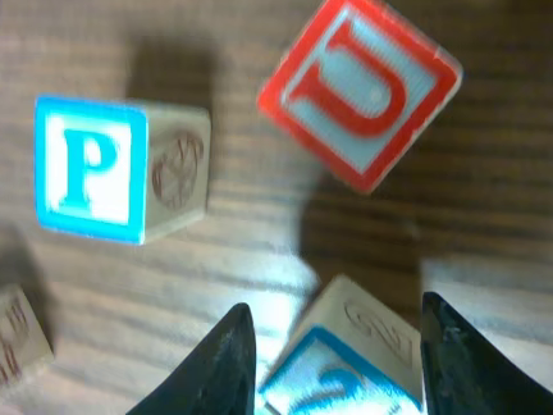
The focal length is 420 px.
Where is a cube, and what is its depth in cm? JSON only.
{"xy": [120, 151], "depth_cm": 9.2}
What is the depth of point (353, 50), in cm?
7.8
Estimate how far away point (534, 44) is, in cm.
9.9
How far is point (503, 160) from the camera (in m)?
0.104
